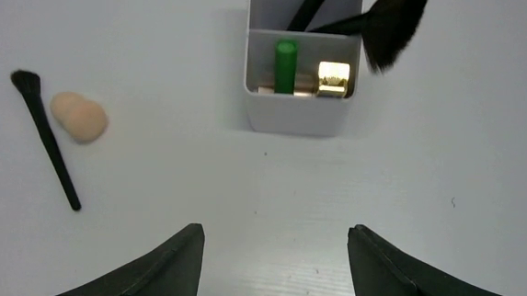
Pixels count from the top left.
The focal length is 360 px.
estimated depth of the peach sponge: 0.34 metres
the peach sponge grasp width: 0.04 metres
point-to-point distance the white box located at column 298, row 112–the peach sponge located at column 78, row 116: 0.21 metres
